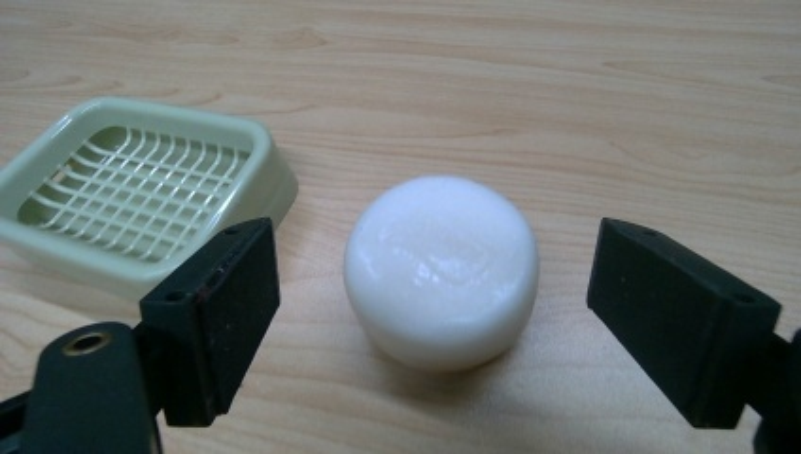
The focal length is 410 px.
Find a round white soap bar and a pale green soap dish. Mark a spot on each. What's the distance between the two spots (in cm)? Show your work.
Round white soap bar: pixel (441, 273), depth ≈ 12.5 cm
Pale green soap dish: pixel (142, 193), depth ≈ 19.2 cm
Offset in the image plane ≈ 13.6 cm
Depth offset = 19.2 − 12.5 = 6.7 cm
Straight-line distance = √(offset in the image plane² + depth offset²) = √(13.6² + 6.7²) = 15.2 cm
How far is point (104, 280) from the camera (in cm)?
15.9
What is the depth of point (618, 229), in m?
0.09
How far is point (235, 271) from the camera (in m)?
0.08
